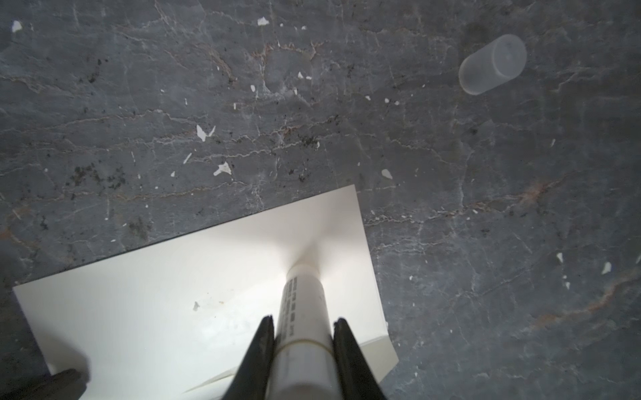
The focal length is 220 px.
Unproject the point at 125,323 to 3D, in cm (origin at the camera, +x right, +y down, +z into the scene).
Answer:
(-11.7, 7.4, 14.5)

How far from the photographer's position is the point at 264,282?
6.04 inches

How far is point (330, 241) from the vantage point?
0.157 m

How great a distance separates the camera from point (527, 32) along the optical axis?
0.530 ft

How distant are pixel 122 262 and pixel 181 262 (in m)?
0.036

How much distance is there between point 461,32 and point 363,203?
0.429 feet

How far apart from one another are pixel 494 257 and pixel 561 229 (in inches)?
2.40

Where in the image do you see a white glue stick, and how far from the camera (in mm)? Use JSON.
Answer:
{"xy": [301, 311], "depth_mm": 95}

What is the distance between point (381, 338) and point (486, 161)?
0.146 m

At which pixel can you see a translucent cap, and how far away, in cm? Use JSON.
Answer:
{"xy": [492, 64], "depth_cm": 13.7}

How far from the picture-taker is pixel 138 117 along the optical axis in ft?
0.451

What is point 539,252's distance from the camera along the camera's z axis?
17.7cm

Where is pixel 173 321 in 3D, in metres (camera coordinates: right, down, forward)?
(-0.088, 0.075, 0.148)

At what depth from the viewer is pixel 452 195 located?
165 mm

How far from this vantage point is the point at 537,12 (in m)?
0.161

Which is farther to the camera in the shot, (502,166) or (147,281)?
(502,166)

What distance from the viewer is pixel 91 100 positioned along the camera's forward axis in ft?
0.440

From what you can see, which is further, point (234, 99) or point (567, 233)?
point (567, 233)
